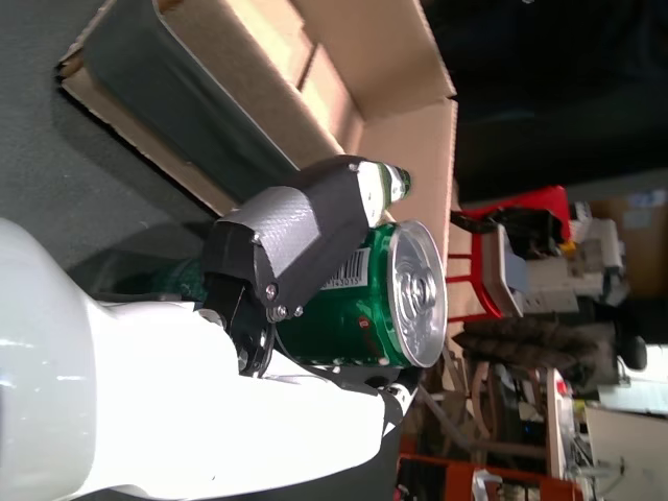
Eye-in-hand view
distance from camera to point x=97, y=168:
180 mm
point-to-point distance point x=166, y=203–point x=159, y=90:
66 mm
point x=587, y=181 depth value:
2831 mm
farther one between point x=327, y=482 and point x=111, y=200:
point x=327, y=482
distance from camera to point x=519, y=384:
2441 mm
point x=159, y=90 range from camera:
157 mm
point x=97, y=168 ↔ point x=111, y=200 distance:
15 mm
